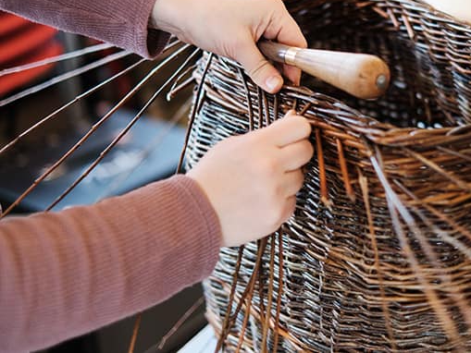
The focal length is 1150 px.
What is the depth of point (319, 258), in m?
1.075
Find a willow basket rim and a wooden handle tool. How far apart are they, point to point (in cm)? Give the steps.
Willow basket rim: pixel (438, 135), depth ≈ 99.3 cm
Wooden handle tool: pixel (335, 67), depth ≈ 105.2 cm
Offset in the image plane ≈ 10.8 cm
Depth offset = 105.2 − 99.3 = 5.9 cm
Total distance = √(offset in the image plane² + depth offset²) = √(10.8² + 5.9²) = 12.3 cm
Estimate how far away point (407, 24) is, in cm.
127.9
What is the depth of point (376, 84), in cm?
103.7
